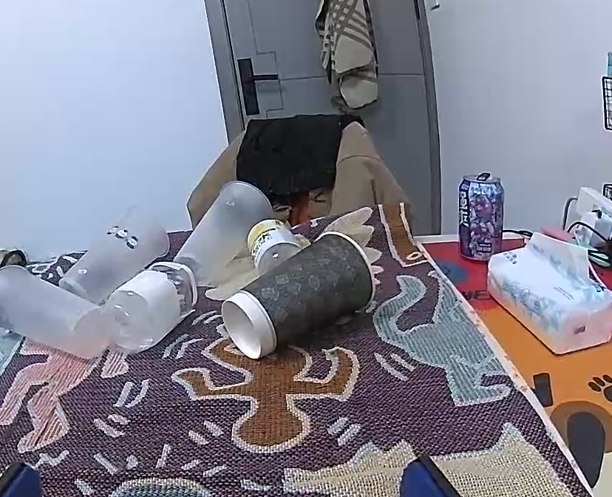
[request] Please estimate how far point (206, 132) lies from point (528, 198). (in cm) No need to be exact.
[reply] Around 124 cm.
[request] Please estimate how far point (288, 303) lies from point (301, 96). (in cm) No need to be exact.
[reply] Around 155 cm.
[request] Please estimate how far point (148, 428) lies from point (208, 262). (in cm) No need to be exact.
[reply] Around 28 cm.
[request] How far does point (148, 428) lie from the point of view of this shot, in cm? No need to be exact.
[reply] That's 32 cm.
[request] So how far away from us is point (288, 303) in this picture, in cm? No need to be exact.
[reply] It's roughly 40 cm from the lens.
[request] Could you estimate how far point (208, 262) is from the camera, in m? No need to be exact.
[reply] It's roughly 0.58 m from the lens.
